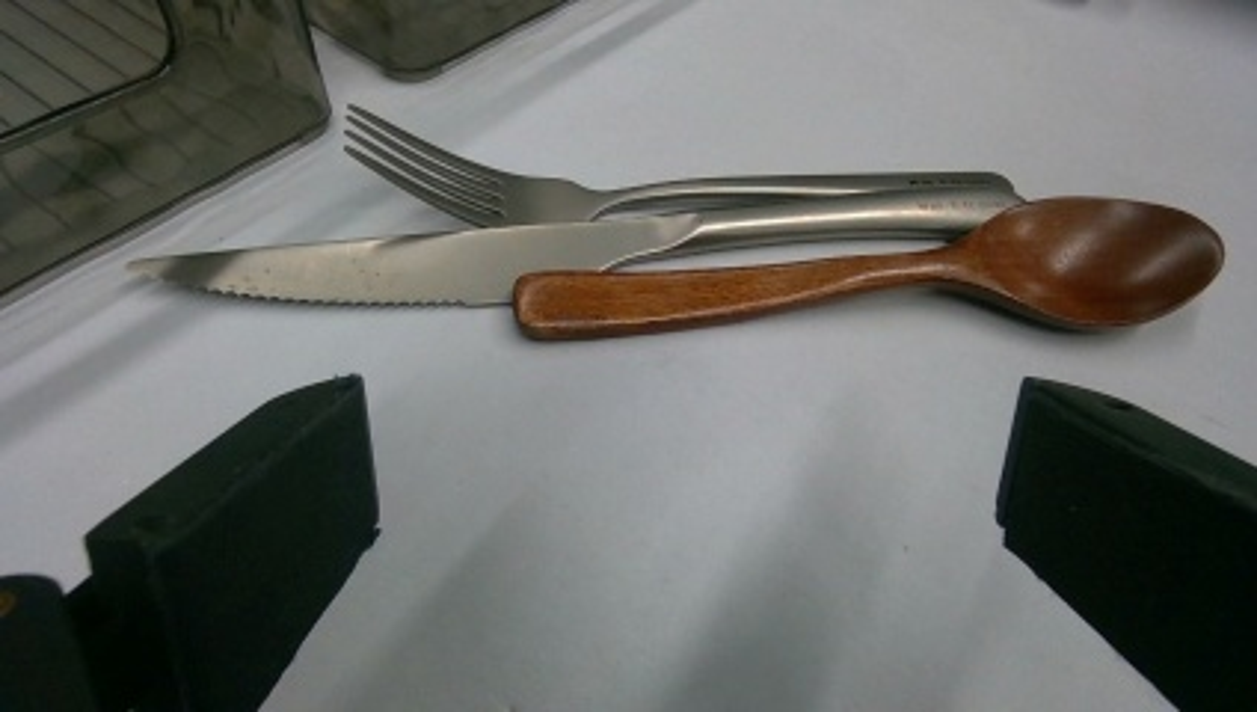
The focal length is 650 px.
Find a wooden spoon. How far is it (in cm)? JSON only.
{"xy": [1092, 262], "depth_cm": 16.5}
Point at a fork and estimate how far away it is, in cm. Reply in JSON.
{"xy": [499, 200], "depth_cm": 16.8}
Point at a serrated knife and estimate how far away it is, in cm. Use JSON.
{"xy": [455, 268], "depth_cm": 15.2}
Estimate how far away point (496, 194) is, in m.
0.168
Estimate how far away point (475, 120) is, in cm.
19.2
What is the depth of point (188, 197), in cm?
15.6
